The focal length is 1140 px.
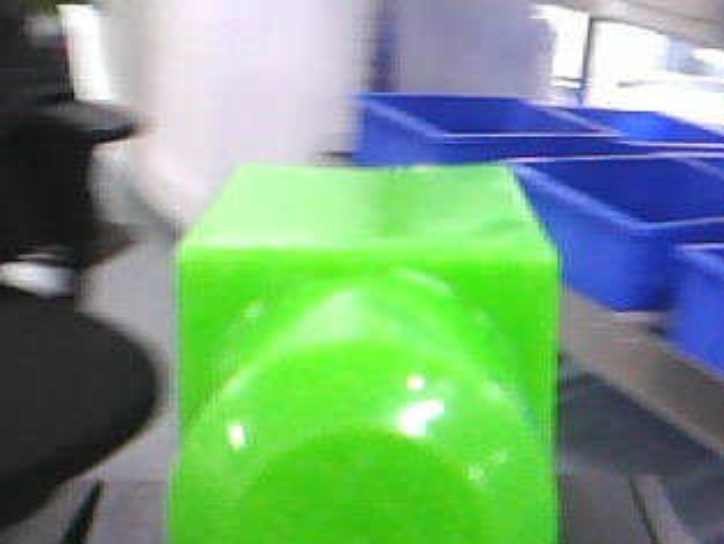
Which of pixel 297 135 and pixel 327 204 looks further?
pixel 297 135

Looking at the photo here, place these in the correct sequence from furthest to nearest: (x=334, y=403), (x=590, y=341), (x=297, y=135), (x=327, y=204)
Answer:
1. (x=297, y=135)
2. (x=590, y=341)
3. (x=327, y=204)
4. (x=334, y=403)

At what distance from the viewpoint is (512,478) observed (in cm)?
8.3

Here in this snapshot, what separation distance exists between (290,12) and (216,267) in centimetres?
226.6

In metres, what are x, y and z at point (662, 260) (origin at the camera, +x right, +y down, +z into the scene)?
(0.459, -0.018, 1.758)

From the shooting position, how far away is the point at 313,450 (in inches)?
3.21

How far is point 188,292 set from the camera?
94 millimetres

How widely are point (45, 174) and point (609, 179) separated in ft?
3.502

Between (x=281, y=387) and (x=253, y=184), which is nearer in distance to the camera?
(x=281, y=387)

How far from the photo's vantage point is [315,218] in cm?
10.0

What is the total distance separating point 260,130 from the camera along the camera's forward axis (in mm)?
2369

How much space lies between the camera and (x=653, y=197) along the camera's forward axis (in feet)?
7.079

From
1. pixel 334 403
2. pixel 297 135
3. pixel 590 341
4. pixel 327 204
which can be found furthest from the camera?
pixel 297 135

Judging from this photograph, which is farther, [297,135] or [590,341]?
[297,135]

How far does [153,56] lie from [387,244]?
2475 mm

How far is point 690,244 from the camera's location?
1780mm

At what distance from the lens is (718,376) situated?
159.5 cm

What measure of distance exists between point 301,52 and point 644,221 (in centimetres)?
76.6

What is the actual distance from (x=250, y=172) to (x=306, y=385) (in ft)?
0.235

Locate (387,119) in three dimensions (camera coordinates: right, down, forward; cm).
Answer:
(4.8, -28.8, 213.9)

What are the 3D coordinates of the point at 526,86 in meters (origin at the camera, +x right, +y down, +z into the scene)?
(0.386, -0.436, 2.679)

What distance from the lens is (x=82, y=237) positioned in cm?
147.7
